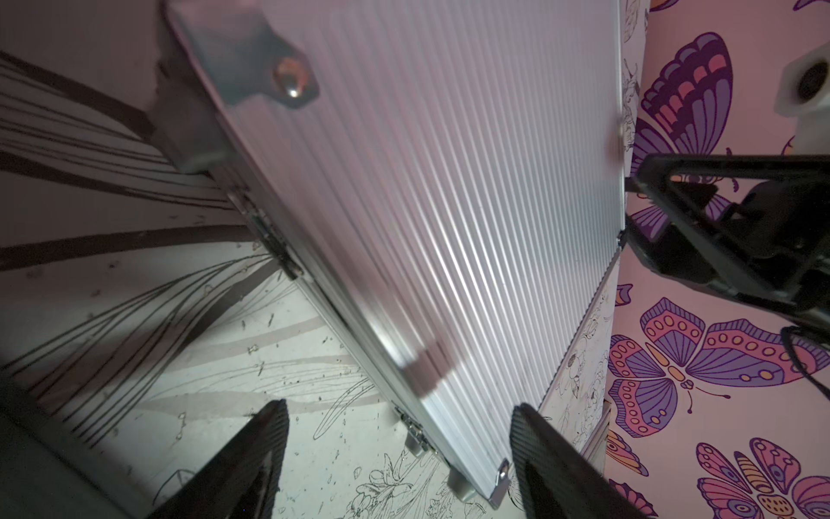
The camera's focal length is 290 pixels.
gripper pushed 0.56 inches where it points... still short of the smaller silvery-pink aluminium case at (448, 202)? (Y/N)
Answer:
Y
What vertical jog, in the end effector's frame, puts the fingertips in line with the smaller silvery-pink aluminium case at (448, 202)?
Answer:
up by 2.3 inches
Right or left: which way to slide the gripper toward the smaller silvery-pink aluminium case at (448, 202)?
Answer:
right
